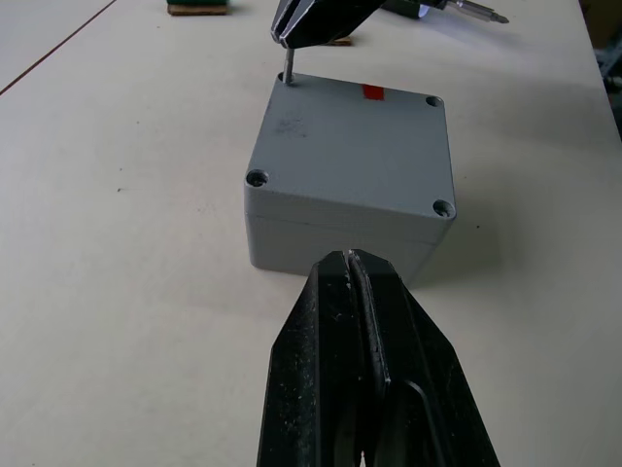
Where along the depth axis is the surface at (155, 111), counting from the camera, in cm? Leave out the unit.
23.3
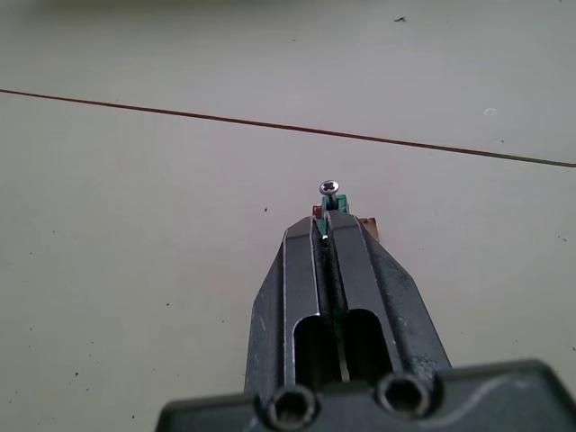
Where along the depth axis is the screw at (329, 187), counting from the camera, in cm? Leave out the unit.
10.6
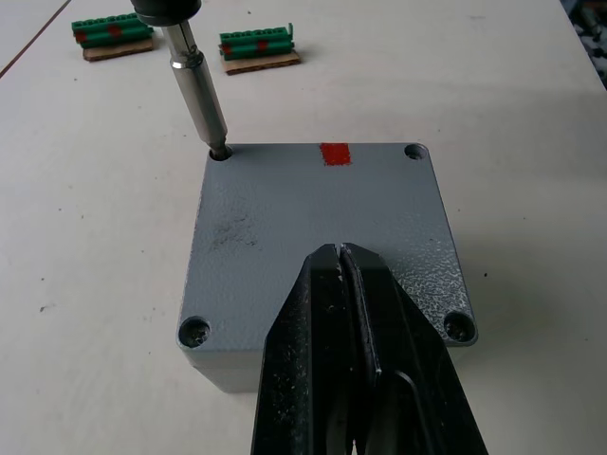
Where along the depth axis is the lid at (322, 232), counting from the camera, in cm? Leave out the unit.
11.2
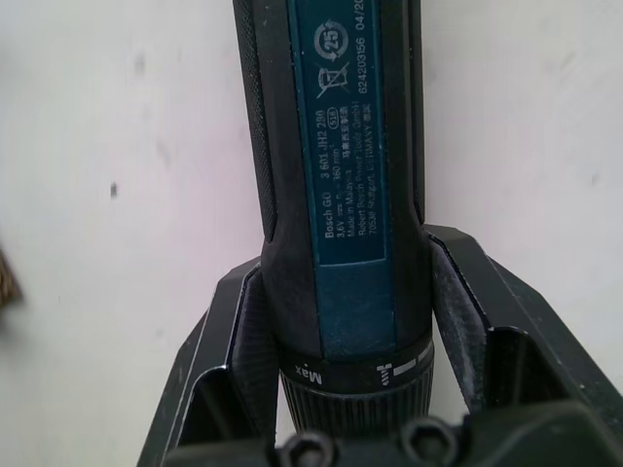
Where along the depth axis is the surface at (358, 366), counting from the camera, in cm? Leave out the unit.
7.8
